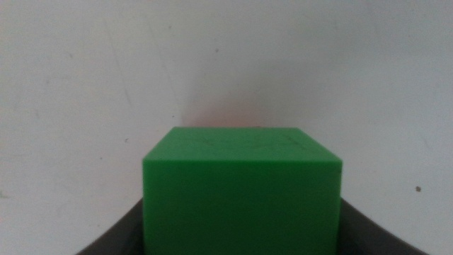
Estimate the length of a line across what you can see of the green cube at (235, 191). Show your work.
Real size: about 5.6 cm
Endpoints: (144, 191), (339, 191)
Size in the image = 339 - 144 = 195 px
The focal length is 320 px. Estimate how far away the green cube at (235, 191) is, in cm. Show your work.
Depth = focal length * real size / size in the image = 320 * 5.6 / 195 = 9.2 cm
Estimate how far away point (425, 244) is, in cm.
19.8
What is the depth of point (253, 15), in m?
0.186
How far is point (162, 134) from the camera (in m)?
0.186
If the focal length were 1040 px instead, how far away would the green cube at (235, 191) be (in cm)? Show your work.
Depth = focal length * real size / size in the image = 1040 * 5.6 / 195 = 29.9 cm
